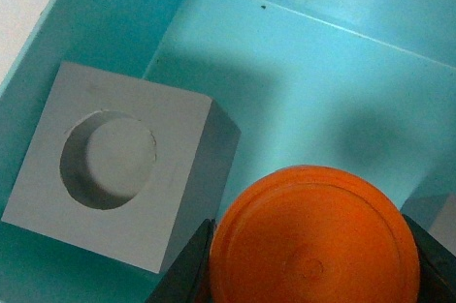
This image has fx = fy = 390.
- Judging by the image, how wide do you think the square-recess block is?
(a) 7.6cm (b) 11.4cm
- b
